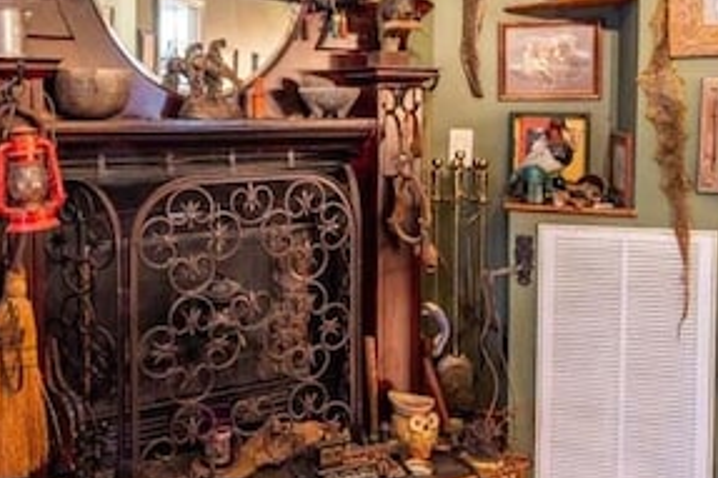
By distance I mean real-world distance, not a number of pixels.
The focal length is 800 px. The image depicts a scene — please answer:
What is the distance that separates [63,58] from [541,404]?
178 cm

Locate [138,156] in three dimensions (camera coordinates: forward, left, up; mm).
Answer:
(2016, 574, 214)

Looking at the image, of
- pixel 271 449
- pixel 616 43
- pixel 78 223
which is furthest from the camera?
pixel 616 43

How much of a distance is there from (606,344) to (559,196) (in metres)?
0.47

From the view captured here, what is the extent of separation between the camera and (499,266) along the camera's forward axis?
9.96 ft

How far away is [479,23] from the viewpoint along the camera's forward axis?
9.76 feet

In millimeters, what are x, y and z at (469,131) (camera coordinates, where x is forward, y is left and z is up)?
(3050, -398, 410)

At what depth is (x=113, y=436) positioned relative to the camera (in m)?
2.11

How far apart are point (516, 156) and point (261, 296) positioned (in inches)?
45.9

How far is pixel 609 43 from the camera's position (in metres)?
2.87

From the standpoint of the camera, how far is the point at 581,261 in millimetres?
2593

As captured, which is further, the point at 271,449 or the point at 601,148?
the point at 601,148

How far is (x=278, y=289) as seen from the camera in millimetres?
2338

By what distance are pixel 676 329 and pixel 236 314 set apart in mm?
1297

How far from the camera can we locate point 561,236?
2590mm

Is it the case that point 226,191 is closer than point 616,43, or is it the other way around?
point 226,191

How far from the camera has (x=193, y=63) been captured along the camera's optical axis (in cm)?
219

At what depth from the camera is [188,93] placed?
7.19ft

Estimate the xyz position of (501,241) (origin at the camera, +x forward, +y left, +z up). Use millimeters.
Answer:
(3019, -497, 5)

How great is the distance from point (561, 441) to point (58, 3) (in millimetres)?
1985

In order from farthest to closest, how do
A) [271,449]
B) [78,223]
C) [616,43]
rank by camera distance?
1. [616,43]
2. [271,449]
3. [78,223]

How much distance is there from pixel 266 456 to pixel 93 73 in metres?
1.14
